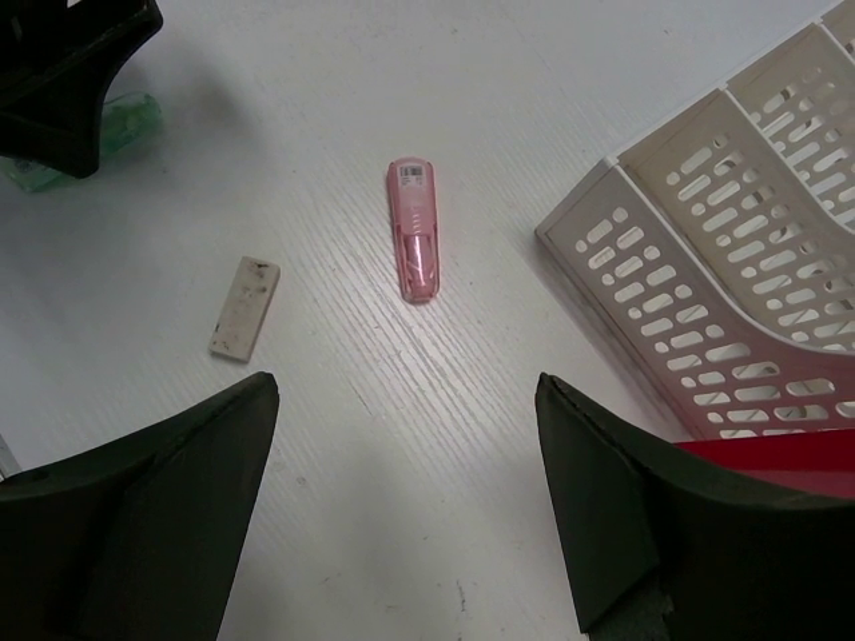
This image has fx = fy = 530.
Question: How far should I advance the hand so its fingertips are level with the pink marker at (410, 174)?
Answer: Approx. 180mm

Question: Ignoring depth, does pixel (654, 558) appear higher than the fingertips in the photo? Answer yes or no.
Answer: No

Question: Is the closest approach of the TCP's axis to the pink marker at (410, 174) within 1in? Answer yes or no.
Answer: No

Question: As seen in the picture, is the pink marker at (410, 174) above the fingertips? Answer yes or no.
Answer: Yes

